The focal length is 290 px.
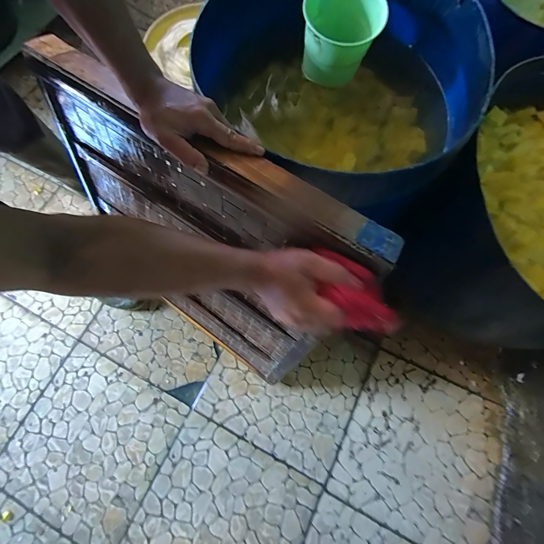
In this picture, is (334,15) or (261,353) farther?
(261,353)

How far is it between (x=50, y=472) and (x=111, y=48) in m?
0.966

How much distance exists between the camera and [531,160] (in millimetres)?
601

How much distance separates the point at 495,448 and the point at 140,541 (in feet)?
3.039

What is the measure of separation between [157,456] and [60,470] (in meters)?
0.253

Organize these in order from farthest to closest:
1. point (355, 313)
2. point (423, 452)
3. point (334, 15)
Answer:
point (423, 452) → point (334, 15) → point (355, 313)

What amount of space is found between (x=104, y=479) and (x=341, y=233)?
879mm

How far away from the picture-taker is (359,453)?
76.8cm

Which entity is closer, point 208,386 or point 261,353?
point 261,353

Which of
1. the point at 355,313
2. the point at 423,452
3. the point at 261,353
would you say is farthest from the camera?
the point at 423,452

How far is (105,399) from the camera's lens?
80.0 centimetres

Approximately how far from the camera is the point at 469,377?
0.821m

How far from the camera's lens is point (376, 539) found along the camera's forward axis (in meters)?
0.709

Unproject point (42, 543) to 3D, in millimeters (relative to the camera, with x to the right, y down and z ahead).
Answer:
(-566, 669, 700)

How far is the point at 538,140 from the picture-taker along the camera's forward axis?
2.004 feet

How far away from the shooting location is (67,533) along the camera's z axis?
710 millimetres

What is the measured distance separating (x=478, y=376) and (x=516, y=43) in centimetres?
78.1

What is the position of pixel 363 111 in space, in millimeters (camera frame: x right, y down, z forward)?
(194, -342, 627)

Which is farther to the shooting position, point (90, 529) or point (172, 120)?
point (90, 529)

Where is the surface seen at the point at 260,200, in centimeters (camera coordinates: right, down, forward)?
(-1.4, -8.8, 35.6)

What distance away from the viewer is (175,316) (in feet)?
2.842

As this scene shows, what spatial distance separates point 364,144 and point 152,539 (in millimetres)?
1052

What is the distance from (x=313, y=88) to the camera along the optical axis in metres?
0.638
